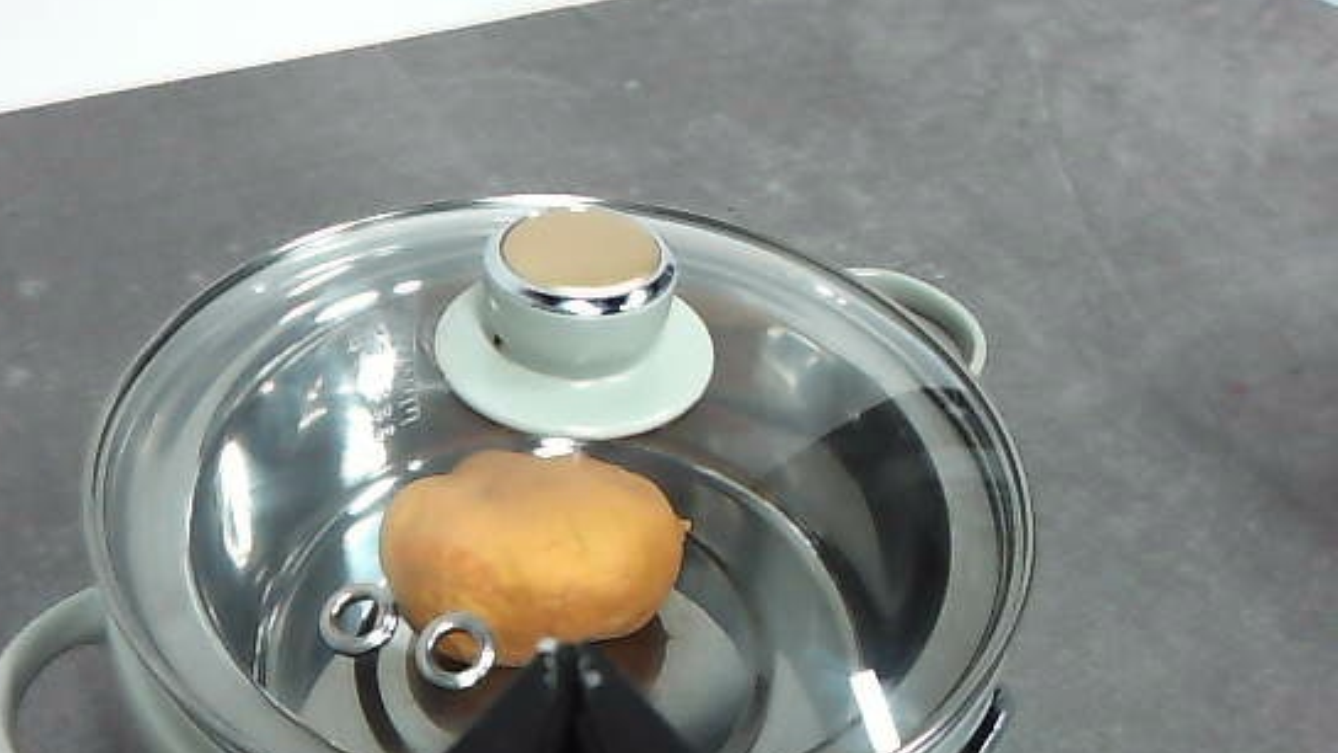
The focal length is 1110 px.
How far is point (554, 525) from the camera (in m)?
0.301
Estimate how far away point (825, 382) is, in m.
0.359
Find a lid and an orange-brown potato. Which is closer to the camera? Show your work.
Lid: pixel (837, 463), depth ≈ 36.0 cm
Orange-brown potato: pixel (559, 549), depth ≈ 29.9 cm
Compare the depths: 29.9 < 36.0
Answer: orange-brown potato
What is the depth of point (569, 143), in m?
0.692
